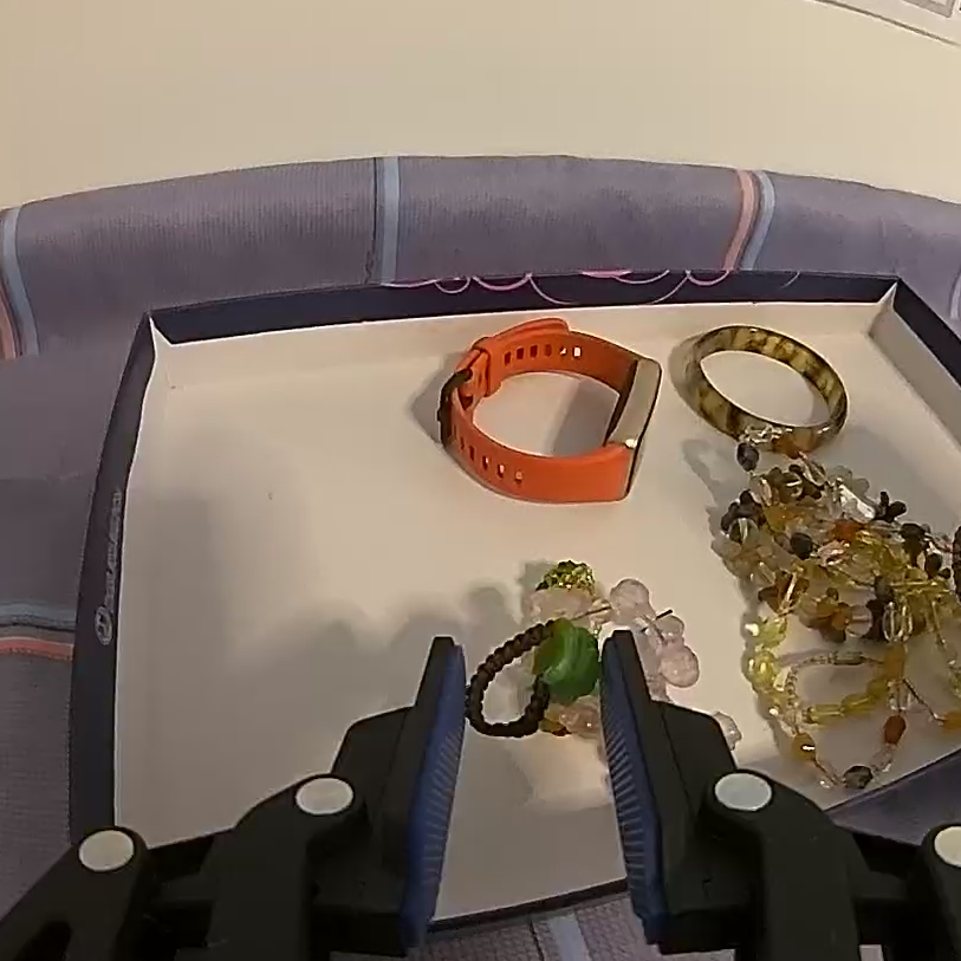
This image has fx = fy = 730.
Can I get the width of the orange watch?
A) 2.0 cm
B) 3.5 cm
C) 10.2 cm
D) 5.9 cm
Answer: D
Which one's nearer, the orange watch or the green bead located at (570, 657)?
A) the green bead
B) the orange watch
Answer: A
